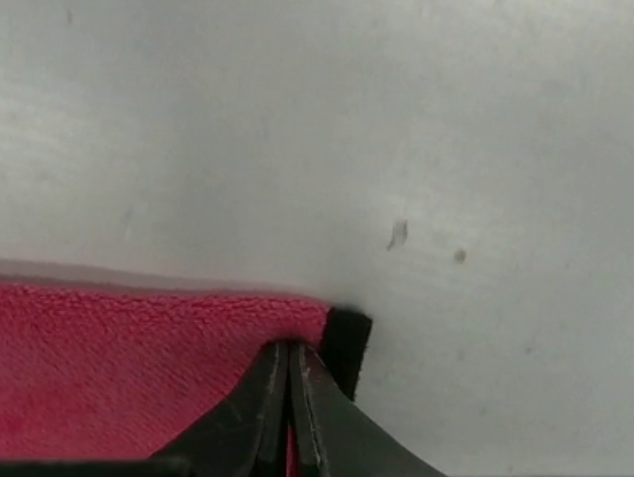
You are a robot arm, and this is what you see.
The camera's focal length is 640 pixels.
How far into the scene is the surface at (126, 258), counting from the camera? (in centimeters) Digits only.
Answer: 14.1
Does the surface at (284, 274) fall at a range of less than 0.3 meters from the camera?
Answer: Yes.
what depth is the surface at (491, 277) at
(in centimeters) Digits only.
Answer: 14.6
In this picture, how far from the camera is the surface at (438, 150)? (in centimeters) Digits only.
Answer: 13.5
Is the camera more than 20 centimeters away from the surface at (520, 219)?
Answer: No.
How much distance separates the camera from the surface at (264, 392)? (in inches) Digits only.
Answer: 4.2
